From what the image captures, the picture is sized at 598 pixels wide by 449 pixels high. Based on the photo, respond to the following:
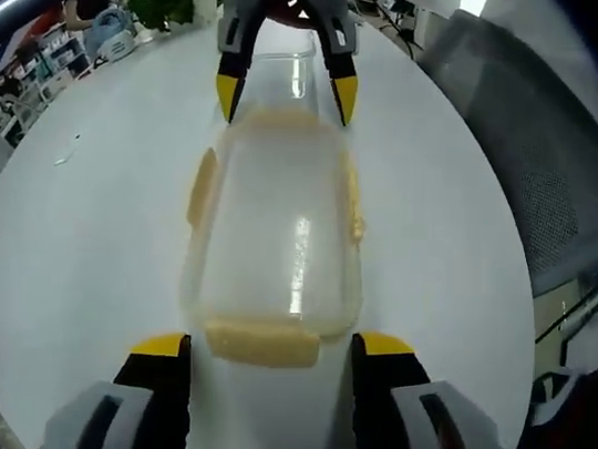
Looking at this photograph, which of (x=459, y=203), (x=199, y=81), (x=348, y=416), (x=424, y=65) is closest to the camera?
(x=348, y=416)

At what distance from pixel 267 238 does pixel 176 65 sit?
1.312ft

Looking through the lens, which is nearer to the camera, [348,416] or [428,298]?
[348,416]

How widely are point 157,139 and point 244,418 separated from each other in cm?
26.4

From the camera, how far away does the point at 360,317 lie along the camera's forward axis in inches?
5.14

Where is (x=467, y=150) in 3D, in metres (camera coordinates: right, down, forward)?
(0.197, -0.085, 0.209)

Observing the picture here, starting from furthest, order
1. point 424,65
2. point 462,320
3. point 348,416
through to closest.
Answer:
point 424,65 > point 462,320 > point 348,416

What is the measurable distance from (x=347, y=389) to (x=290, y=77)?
0.329 metres

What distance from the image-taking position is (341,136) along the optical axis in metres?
0.204

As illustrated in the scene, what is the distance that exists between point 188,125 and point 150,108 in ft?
0.343

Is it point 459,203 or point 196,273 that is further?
point 459,203

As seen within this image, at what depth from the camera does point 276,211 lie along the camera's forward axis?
16.4 cm

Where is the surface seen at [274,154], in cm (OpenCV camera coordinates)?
(-2.0, -5.9, 19.1)

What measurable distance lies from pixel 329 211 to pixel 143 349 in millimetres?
142

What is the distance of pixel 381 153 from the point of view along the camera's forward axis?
195 millimetres

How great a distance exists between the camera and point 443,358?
0.376 ft

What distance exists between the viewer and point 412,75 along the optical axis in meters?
0.294

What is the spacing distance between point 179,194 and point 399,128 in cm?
22.1

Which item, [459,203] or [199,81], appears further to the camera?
[199,81]

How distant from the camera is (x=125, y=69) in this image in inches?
14.66

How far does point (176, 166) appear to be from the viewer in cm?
18.7

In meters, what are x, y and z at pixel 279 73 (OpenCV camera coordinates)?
(-0.023, -0.204, 0.270)

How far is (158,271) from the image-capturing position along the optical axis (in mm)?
141
